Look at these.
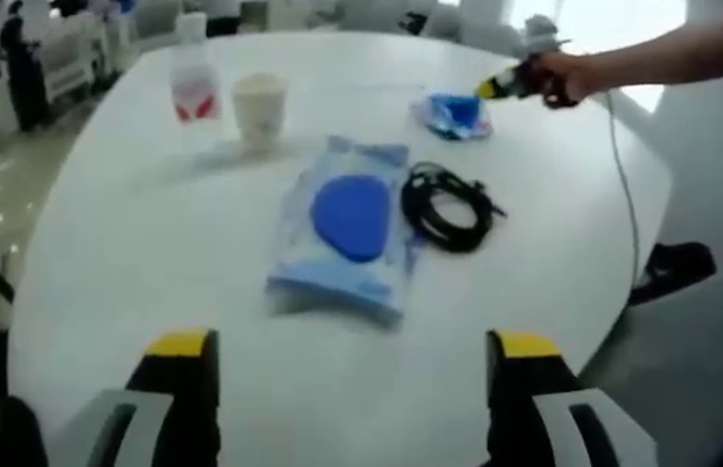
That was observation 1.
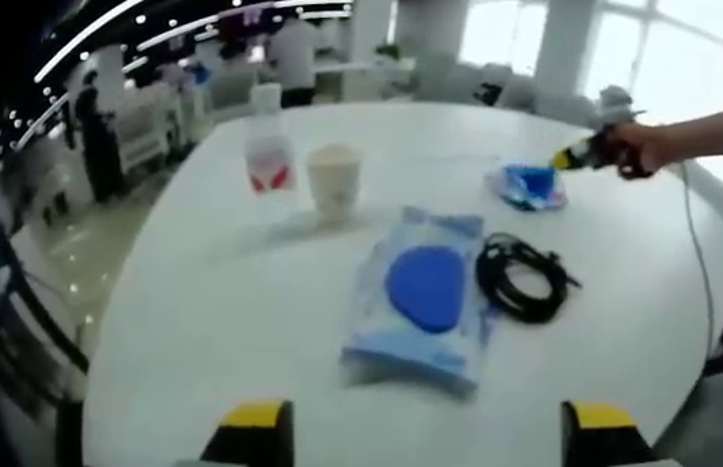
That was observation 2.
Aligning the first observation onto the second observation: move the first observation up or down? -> down
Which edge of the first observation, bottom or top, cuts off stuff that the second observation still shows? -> top
